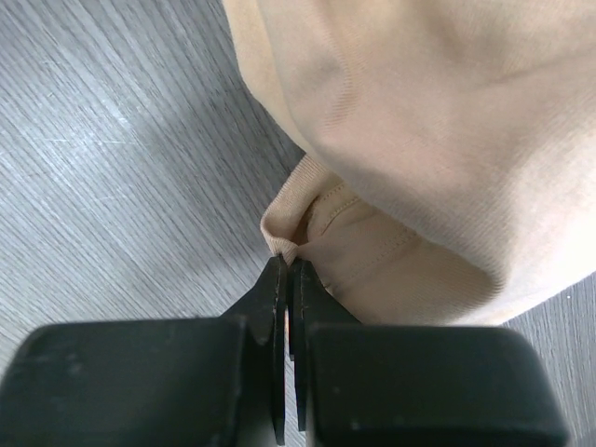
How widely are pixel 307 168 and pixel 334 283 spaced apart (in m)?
0.046

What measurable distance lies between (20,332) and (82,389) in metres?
0.155

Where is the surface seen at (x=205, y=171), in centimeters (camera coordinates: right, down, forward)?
(-3.6, -2.0, 14.1)

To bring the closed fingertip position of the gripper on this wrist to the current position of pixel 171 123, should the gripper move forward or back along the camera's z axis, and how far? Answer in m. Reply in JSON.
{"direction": "back", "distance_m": 0.018}

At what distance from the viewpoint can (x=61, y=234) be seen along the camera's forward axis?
13.7 cm

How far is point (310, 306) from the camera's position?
0.299 feet

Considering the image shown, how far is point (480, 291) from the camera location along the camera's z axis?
86 mm

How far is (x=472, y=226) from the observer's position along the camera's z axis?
76 millimetres

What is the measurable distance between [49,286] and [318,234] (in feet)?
0.358

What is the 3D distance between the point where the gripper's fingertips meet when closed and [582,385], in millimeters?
289

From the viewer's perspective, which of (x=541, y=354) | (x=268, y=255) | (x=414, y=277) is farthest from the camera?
(x=541, y=354)

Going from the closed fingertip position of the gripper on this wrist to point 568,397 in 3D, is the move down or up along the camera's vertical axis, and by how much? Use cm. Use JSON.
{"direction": "down", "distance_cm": 12.2}

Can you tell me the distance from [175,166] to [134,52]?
0.131 feet

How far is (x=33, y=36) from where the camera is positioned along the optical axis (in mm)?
111

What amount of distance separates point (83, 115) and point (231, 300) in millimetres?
95

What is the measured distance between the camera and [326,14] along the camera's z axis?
9.5cm

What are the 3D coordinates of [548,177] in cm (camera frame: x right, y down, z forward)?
(4.9, -0.9, 7.1)

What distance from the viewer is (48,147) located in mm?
124

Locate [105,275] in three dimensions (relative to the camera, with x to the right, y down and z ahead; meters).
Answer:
(-0.079, 0.021, 0.148)

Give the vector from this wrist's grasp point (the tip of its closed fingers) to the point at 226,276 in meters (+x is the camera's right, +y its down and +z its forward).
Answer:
(-0.030, 0.006, 0.014)

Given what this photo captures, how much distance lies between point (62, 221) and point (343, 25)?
119 mm

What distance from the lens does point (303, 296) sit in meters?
0.099

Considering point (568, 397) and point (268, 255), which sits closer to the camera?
point (268, 255)

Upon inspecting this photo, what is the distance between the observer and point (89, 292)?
14.9 cm

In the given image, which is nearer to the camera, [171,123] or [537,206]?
[537,206]

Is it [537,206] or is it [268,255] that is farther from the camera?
[268,255]

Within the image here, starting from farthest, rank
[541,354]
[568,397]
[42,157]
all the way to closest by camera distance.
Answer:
[568,397] > [541,354] > [42,157]
